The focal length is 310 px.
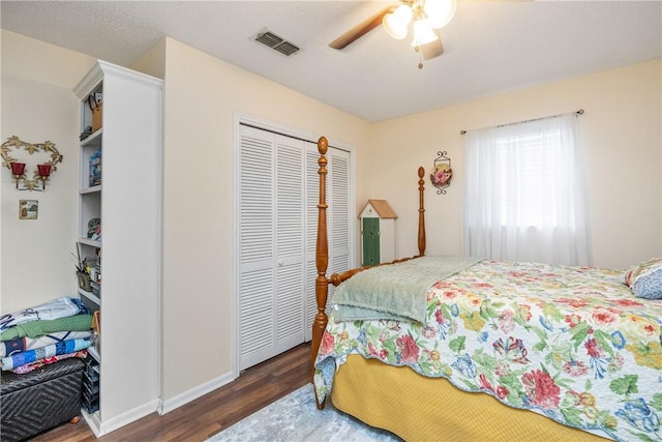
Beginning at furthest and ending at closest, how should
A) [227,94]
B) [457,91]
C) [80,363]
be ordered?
[457,91], [227,94], [80,363]

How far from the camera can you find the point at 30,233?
2080 mm

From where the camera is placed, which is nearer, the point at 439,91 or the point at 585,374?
the point at 585,374

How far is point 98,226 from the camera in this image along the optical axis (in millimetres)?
2184

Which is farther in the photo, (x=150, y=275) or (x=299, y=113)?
(x=299, y=113)

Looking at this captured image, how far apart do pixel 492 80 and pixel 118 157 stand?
9.83 ft

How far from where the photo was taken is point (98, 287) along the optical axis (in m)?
2.05

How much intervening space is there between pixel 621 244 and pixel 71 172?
14.1 ft

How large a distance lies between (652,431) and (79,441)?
9.07 ft

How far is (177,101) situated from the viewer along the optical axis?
2123 millimetres

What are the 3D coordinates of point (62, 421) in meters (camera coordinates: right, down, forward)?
(-1.63, 1.22, 1.87)

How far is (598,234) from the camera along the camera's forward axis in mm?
2611

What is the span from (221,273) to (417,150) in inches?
100

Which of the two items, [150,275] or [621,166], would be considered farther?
[621,166]

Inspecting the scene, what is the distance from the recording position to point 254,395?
2234 millimetres

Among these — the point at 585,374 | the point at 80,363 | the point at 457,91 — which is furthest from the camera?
the point at 457,91

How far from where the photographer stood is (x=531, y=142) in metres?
2.86

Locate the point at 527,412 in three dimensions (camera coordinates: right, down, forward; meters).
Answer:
(0.88, 0.86, 1.39)

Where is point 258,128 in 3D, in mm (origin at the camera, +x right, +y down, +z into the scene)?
(-635, -802, 2691)

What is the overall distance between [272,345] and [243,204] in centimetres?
130

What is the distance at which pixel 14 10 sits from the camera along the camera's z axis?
1783 mm

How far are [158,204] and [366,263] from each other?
235 cm

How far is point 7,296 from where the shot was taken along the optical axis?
2.00m
